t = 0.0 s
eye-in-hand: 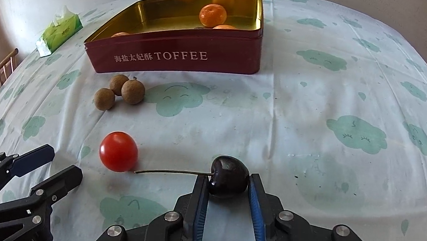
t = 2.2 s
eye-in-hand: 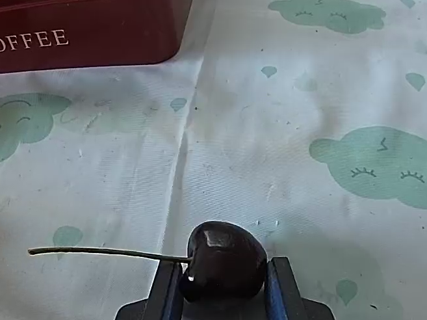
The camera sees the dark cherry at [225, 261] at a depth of 0.109 m.
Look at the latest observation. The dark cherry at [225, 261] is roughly 0.023 m across.
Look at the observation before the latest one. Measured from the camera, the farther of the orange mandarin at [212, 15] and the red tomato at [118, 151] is the orange mandarin.
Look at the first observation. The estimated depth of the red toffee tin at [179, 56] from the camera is 0.191 m.
